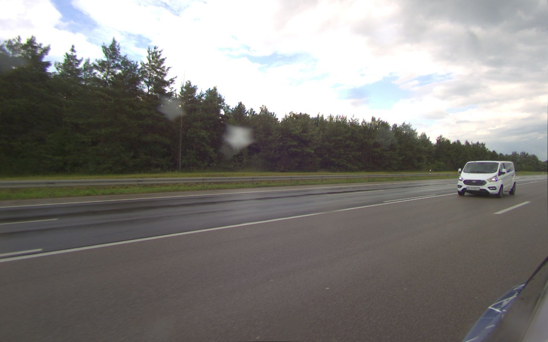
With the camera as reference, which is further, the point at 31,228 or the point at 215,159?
the point at 215,159

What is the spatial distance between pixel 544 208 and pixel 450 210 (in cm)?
398

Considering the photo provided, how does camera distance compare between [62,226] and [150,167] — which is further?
[150,167]

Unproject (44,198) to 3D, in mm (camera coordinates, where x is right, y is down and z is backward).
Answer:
(-10183, 1335, -12754)

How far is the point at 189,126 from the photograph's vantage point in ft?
103

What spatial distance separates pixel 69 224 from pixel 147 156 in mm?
19925

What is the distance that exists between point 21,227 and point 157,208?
3.74m

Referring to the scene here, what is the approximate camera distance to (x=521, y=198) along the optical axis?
46.4 ft

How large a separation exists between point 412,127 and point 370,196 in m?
47.6

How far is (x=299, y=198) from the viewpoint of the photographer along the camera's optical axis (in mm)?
12986

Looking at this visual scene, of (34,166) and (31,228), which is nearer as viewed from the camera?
(31,228)

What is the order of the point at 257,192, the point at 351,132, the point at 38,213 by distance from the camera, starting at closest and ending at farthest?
the point at 38,213
the point at 257,192
the point at 351,132

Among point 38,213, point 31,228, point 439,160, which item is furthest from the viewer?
point 439,160

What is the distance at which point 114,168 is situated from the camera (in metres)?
24.1

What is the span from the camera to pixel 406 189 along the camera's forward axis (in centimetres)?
1969

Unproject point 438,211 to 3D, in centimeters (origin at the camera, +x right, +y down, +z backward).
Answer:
(580, 146, -980)

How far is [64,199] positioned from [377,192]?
1579cm

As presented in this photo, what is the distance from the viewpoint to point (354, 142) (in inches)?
1811

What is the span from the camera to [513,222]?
785 centimetres

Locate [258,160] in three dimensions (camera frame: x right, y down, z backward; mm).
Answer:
(-1373, -802, -33149)

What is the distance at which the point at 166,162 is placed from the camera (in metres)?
27.8

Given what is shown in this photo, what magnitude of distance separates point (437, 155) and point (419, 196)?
228ft

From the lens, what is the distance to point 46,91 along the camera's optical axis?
25.6 m
